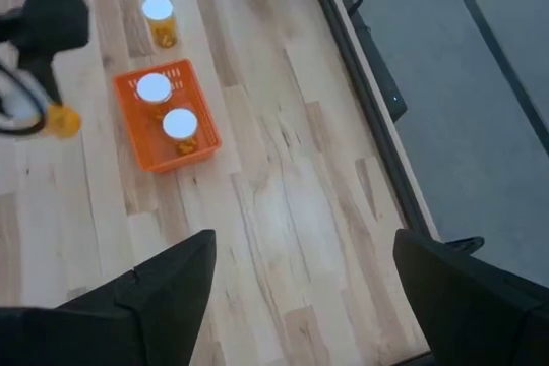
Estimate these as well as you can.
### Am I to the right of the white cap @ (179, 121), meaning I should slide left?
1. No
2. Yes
2. Yes

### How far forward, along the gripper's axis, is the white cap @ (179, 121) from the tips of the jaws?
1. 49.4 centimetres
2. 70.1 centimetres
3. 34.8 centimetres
3. 34.8 centimetres

